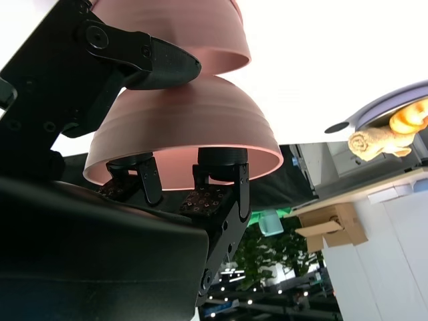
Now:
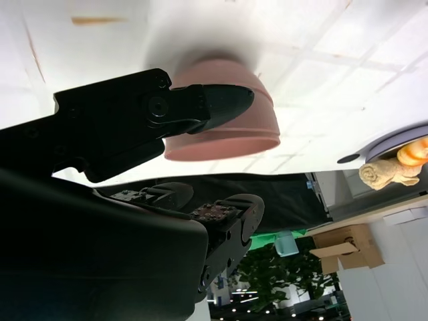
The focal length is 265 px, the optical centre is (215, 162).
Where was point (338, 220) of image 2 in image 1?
[324, 198]
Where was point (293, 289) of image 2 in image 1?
[280, 268]
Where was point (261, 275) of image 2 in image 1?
[248, 255]
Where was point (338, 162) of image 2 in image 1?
[325, 132]
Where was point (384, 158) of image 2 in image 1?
[375, 125]
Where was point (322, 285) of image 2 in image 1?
[307, 263]
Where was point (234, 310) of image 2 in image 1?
[223, 289]
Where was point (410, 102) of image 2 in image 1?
[408, 56]
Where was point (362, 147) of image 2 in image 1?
[352, 114]
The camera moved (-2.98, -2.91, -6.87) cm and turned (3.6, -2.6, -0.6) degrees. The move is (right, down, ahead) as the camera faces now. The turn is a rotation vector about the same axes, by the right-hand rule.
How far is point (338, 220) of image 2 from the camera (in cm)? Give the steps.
Match in image 1: (324, 198)
Lens distortion: small
Without the rotation = (324, 198) rotated by (-3.6, 2.6, 0.6) degrees = (339, 217)
Disparity in y = 217 - 220 = -3 px, too small to triangulate
Depth by eye ≈ 182.8 cm
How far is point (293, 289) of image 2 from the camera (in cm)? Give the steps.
Match in image 1: (280, 268)
Lens distortion: small
Without the rotation = (280, 268) rotated by (-3.6, 2.6, 0.6) degrees = (294, 290)
Disparity in x = 294 - 293 = 1 px, too small to triangulate
Depth by eye ≈ 433.1 cm
